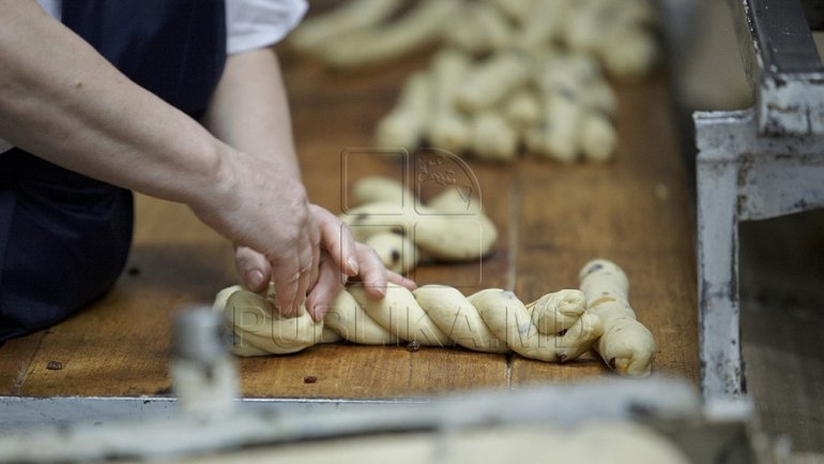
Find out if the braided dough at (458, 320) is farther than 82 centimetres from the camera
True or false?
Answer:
True.
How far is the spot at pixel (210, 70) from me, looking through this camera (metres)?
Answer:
1.614 metres, roughly.
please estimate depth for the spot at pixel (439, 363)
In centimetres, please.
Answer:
Roughly 148.7 centimetres from the viewpoint.
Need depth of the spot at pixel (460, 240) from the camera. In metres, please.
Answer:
Its depth is about 1.724 metres.
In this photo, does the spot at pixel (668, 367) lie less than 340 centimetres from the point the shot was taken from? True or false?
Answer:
True.
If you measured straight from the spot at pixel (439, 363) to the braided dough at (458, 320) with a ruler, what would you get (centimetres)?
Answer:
That's roughly 4.1 centimetres.
